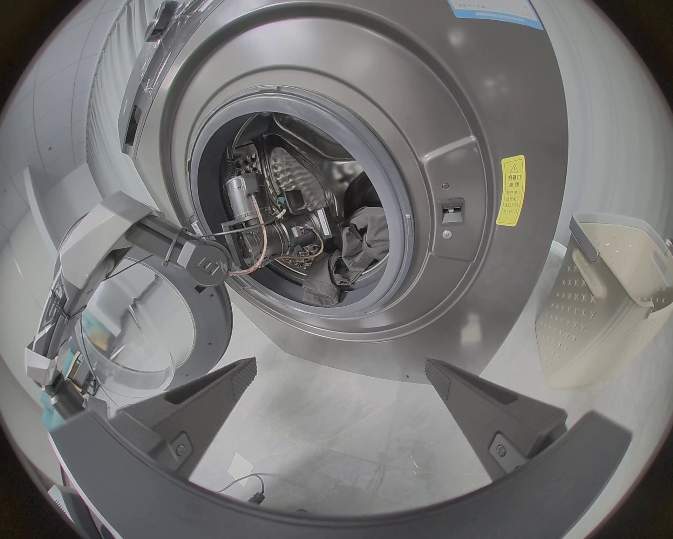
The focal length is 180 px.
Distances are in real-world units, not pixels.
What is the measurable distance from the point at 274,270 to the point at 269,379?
0.451 m

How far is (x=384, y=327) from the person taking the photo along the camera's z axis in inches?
10.79

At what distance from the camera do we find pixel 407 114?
9.5 cm

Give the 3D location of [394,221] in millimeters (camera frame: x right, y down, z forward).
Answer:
(51, -42, 152)

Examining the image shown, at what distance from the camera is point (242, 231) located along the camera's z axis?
0.702 feet

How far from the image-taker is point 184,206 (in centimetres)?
25.3

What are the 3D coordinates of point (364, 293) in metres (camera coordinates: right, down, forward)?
(0.042, 0.037, 0.270)

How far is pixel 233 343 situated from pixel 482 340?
3.073 feet

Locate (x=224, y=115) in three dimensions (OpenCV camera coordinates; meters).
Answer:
(-0.108, -0.148, 0.125)

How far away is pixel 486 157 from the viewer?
88 millimetres

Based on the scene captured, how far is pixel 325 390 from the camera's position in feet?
1.582

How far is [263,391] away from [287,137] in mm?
784

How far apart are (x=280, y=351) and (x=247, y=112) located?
2.347 ft

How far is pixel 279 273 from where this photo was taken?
0.373 m

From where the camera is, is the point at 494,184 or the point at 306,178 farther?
the point at 306,178

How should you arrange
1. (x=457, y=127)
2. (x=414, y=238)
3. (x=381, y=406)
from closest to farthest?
(x=457, y=127) → (x=414, y=238) → (x=381, y=406)

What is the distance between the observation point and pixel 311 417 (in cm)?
42.9

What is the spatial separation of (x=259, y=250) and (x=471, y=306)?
27.4cm

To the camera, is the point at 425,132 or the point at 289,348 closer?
the point at 425,132

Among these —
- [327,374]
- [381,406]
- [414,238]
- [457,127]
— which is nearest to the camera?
[457,127]

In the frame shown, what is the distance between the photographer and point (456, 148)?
9.6 centimetres

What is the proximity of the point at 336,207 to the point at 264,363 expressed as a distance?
0.620 metres

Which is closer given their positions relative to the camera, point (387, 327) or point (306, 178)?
point (387, 327)
